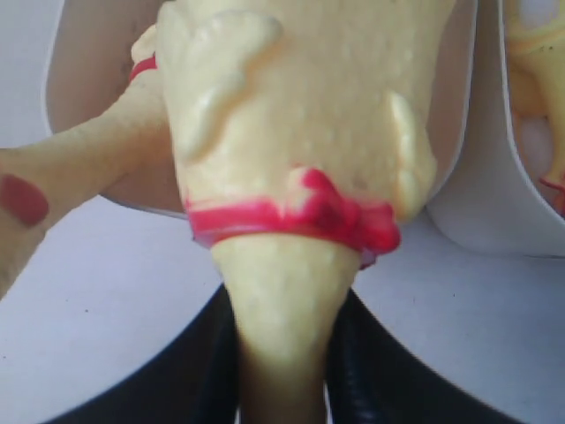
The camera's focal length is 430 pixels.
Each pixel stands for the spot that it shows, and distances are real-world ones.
- line length pixel (297, 223) to pixel (261, 68): 3.2cm
- line length pixel (241, 331) to pixel (267, 399): 1.4cm
- line length pixel (300, 112) to pixel (173, 241): 24.2cm
- pixel (267, 399) depth from viewpoint: 8.7cm
